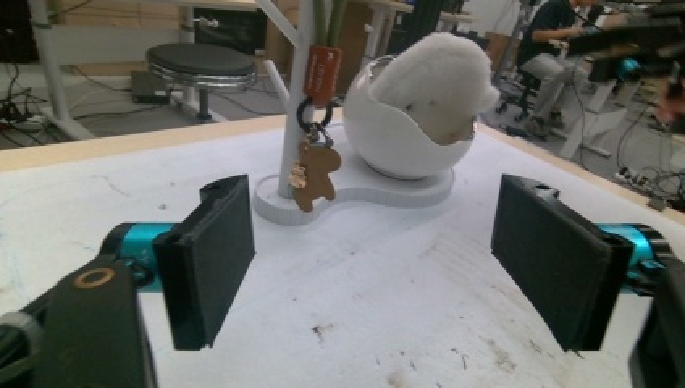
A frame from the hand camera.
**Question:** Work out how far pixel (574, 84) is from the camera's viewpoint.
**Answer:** The camera sees pixel (574, 84) at a depth of 2.90 m.

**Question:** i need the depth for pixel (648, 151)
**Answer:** Pixel (648, 151) sits 2.84 m from the camera.

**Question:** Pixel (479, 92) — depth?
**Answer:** Pixel (479, 92) is at a depth of 0.32 m.

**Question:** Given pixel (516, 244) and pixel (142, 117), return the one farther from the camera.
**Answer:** When pixel (516, 244) and pixel (142, 117) are compared by camera distance, the farther is pixel (142, 117).

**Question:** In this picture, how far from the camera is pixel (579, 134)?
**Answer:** The estimated depth of pixel (579, 134) from the camera is 2.66 m.

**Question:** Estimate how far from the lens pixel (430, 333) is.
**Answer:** In camera coordinates, pixel (430, 333) has a depth of 0.22 m.

